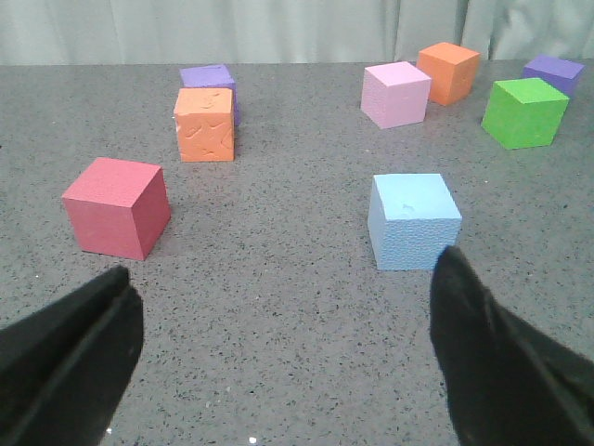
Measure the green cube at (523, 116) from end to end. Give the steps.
True size: about 8.9 cm
Edges: (514, 147), (535, 78)
Apparent size = sqrt((535 - 514)^2 + (147 - 78)^2) = 72 px
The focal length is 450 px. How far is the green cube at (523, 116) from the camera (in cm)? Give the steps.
Depth = focal length * true size / apparent size = 450 * 8.9 / 72 = 55.6 cm
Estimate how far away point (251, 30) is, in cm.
72.1
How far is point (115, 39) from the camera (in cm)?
71.7
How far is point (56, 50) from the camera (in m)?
0.723
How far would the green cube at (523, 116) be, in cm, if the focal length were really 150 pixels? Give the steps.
Depth = focal length * true size / apparent size = 150 * 8.9 / 72 = 18.5 cm
